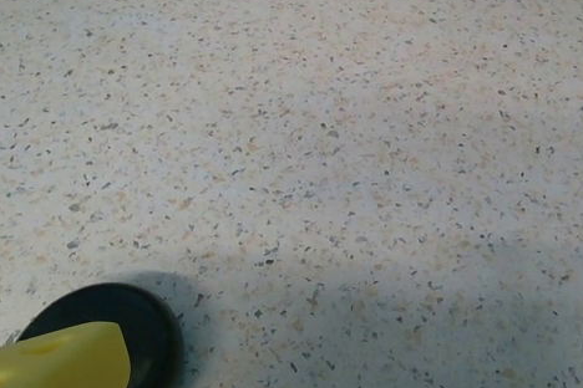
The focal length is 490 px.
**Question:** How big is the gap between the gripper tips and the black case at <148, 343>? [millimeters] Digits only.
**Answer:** 83

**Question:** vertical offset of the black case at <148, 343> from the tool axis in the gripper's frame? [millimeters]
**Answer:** down by 38

